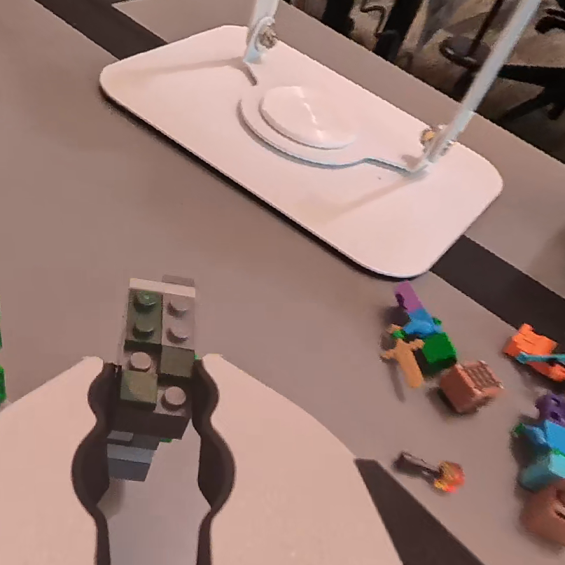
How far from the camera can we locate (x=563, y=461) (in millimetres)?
237

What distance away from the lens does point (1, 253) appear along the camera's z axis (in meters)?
0.236

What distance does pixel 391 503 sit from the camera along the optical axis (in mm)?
86

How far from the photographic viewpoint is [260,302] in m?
0.268

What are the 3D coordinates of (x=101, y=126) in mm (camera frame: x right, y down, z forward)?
(-105, -87, 330)

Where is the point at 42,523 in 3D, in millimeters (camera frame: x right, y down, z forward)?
(-34, 34, 71)

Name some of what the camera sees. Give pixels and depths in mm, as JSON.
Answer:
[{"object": "grey worktop", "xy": [63, 33], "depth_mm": 390}, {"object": "small grey-and-green brick column", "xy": [157, 346], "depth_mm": 124}]

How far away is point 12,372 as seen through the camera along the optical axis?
19.5 centimetres

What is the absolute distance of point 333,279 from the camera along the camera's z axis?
0.979 feet

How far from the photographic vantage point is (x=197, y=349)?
235 millimetres

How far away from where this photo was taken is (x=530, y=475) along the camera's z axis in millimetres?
238
